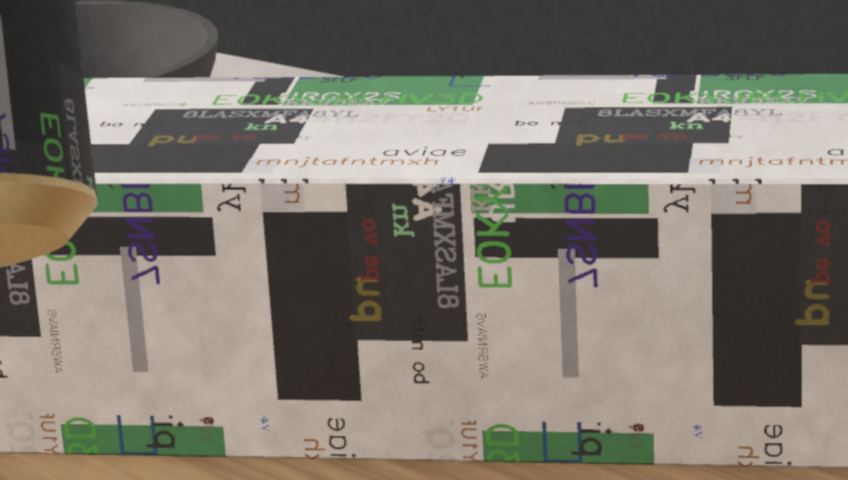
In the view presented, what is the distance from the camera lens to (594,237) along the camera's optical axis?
0.50 m

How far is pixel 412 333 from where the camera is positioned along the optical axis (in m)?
0.51

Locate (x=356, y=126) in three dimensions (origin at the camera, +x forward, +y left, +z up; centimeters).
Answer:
(53.2, 1.4, 2.4)

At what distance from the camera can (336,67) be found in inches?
111.47

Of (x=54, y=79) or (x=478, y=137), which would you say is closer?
(x=54, y=79)

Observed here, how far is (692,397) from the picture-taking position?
0.51m

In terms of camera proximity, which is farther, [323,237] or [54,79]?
[323,237]

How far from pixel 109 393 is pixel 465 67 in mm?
2293

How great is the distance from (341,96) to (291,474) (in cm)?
8.6

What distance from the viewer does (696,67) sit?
276.2cm

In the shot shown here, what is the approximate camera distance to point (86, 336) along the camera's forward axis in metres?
0.52

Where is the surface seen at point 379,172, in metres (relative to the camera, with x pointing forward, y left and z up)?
(0.504, 0.009, 0.014)

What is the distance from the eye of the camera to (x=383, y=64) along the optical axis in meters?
2.83

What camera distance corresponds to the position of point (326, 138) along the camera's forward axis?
526 millimetres

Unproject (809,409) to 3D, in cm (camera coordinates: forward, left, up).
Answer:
(50.6, -7.8, -3.4)

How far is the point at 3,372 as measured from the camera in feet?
1.74

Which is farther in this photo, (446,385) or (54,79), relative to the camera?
(446,385)

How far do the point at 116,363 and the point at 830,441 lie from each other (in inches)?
5.84

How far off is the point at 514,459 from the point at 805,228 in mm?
79

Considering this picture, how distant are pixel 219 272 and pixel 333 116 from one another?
48mm

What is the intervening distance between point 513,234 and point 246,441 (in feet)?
0.25
